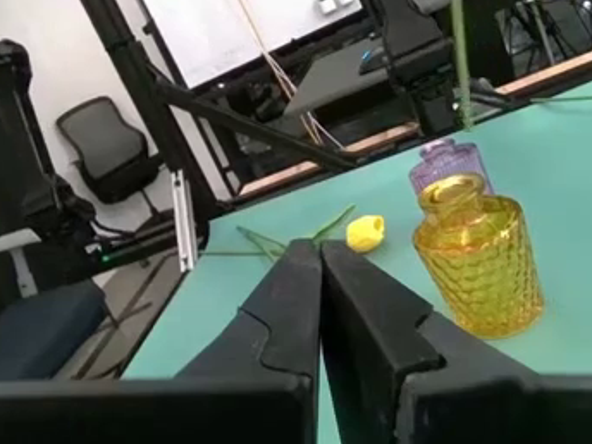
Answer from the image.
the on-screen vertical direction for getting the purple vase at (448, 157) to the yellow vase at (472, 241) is down
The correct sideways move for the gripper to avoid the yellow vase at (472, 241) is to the left.
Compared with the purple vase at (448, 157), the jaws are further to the left in the image.
